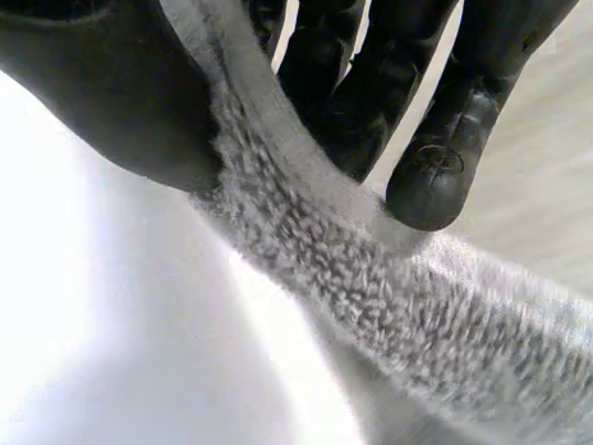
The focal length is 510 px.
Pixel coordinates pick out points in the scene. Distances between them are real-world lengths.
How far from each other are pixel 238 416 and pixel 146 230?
21.0cm

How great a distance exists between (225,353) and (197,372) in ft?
0.155

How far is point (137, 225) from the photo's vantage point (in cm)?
51.4

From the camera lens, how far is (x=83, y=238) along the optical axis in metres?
0.452

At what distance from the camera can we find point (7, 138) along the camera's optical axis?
437mm

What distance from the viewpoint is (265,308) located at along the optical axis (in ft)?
1.976

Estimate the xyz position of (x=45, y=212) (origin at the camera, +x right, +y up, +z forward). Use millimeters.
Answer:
(-223, 9, 433)

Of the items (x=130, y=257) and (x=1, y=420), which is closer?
(x=1, y=420)

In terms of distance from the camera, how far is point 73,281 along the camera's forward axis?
0.423 meters

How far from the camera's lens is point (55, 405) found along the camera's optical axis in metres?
0.361

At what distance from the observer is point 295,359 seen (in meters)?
0.599

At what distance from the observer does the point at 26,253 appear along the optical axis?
1.320ft

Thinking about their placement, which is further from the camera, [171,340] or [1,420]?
[171,340]

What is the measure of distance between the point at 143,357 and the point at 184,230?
0.556 feet

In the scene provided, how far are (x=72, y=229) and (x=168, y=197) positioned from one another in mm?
143

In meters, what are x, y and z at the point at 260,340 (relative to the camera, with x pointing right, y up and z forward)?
(-0.042, -0.135, 0.571)

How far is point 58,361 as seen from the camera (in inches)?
14.93

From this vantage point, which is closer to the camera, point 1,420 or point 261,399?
point 1,420

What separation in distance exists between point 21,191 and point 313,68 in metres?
0.373

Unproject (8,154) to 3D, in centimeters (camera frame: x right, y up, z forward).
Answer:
(-25.6, 6.1, 43.1)

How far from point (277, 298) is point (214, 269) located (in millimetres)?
101
